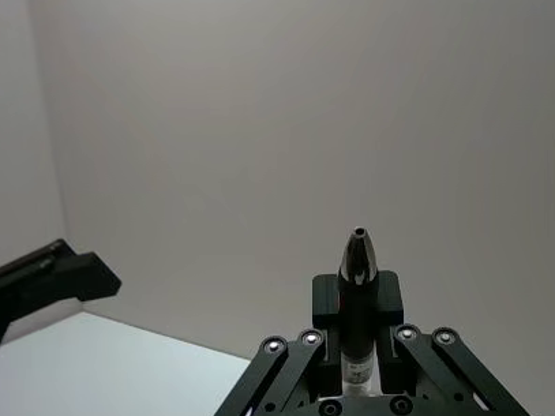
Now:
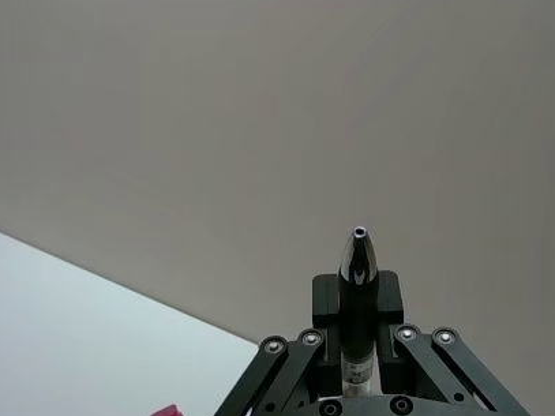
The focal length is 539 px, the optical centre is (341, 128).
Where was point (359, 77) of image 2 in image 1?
[384, 162]
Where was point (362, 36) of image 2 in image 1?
[379, 130]
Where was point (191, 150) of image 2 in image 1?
[274, 241]
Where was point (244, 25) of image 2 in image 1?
[292, 138]
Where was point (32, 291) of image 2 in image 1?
[178, 374]
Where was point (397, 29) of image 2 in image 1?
[403, 120]
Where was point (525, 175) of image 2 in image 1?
[527, 216]
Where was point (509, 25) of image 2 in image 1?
[483, 102]
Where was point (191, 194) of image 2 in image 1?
[282, 275]
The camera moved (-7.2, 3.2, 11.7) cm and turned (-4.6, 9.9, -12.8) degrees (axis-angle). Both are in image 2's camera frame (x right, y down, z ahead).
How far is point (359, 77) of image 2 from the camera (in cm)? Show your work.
Match in image 1: (384, 162)
Lens distortion: small
Without the rotation = (384, 162) rotated by (4.6, -9.9, 12.8) degrees = (288, 117)
Shift in x = 288 − 359 = -71 px
Pixels from centre = 288 − 341 = -53 px
Depth = (focal length × move right − pixels from centre × move ahead) / shift = (539 × (-7.2) − (-53) × 11.7) / (-71) = (-3880.8 − (-620.1)) / (-71) = -3260.7 / (-71) = 45.9 cm
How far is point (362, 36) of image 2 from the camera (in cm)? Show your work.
Match in image 1: (379, 130)
Lens distortion: small
Without the rotation = (379, 130) rotated by (4.6, -9.9, 12.8) degrees = (290, 85)
Shift in x = 290 − 362 = -72 px
Pixels from centre = 290 − 341 = -51 px
Depth = (focal length × move right − pixels from centre × move ahead) / shift = (539 × (-7.2) − (-51) × 11.7) / (-72) = (-3880.8 − (-596.7)) / (-72) = -3284.1 / (-72) = 45.6 cm
